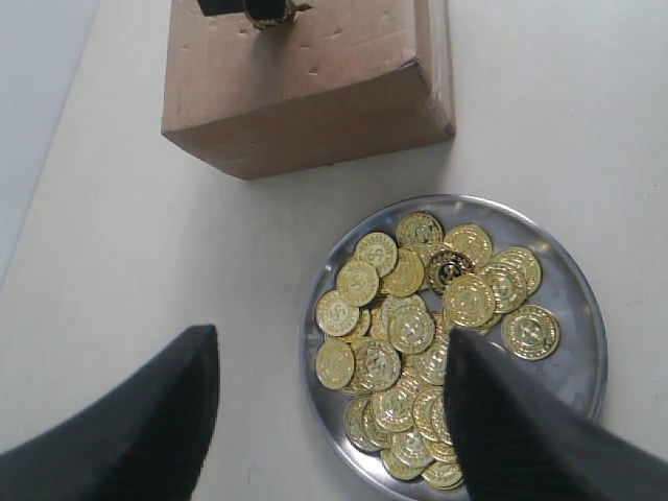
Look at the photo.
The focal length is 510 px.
Q: Would the gripper fingertips undershoot the gold coin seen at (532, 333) given a forward move of 10 centimetres? Return a boolean.
A: True
Q: gripper left or right of the plate seen at (574, 373)?
A: Left.
Q: Measured from the camera's view, what's the offset of the plate seen at (574, 373) from the gold coin seen at (532, 333) in left/right, up/down and forward/back? No need to be exact.
A: 2 centimetres to the right / 2 centimetres down / 1 centimetre back.
